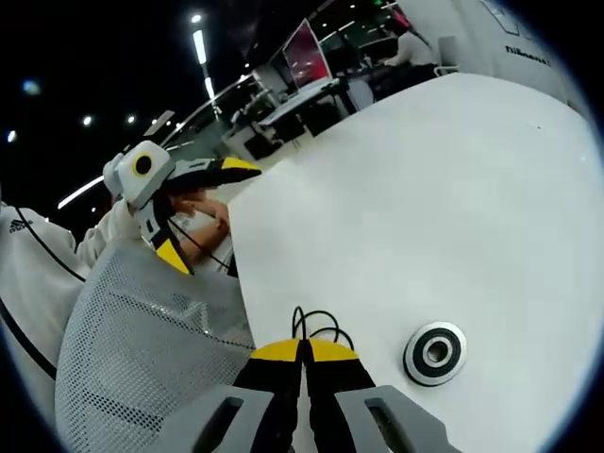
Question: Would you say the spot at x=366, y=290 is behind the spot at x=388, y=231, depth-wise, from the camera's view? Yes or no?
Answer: No

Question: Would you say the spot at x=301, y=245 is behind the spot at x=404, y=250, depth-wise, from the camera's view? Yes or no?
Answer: Yes

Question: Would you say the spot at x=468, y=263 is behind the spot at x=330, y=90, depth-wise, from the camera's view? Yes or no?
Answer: No

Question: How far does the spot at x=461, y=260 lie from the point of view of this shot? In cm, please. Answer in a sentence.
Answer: Looking through the camera, the spot at x=461, y=260 is about 12.7 cm away.

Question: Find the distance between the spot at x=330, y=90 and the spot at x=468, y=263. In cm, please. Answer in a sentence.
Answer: The actual distance between the spot at x=330, y=90 and the spot at x=468, y=263 is close to 59.0 cm.

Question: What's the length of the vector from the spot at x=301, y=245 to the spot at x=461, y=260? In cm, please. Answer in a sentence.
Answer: The 3D distance between the spot at x=301, y=245 and the spot at x=461, y=260 comes to 17.4 cm.

